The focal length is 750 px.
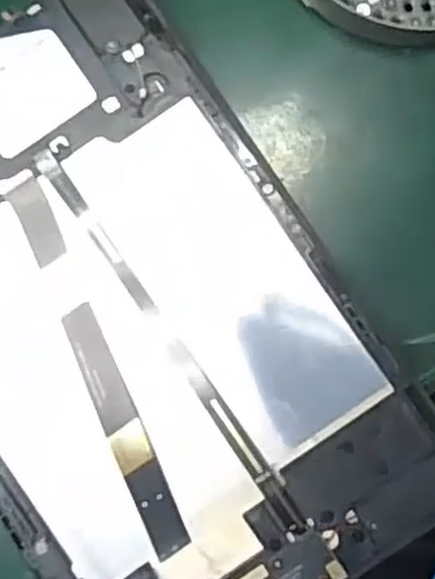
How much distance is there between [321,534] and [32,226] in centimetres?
15.3

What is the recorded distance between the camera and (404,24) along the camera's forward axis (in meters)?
0.278

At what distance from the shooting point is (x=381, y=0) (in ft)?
0.908

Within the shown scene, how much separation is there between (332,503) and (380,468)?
0.021 metres

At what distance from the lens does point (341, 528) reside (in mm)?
275

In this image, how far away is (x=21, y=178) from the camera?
0.273 meters

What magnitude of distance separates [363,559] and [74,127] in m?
0.189

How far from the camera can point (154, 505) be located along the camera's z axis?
0.278 meters

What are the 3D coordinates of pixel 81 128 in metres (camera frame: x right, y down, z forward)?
(-0.051, -0.060, 0.275)

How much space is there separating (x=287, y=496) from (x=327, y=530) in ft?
0.061

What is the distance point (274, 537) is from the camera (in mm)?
275

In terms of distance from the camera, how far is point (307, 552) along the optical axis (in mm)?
275

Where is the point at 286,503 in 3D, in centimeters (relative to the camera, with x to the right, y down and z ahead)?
(2.5, 7.6, 27.4)

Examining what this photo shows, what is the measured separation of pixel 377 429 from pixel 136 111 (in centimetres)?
14.5

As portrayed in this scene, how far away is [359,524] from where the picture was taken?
274mm

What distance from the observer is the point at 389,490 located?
27.3cm

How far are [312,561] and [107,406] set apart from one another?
0.092 metres

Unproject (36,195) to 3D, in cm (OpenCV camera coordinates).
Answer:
(-6.7, -3.5, 27.4)
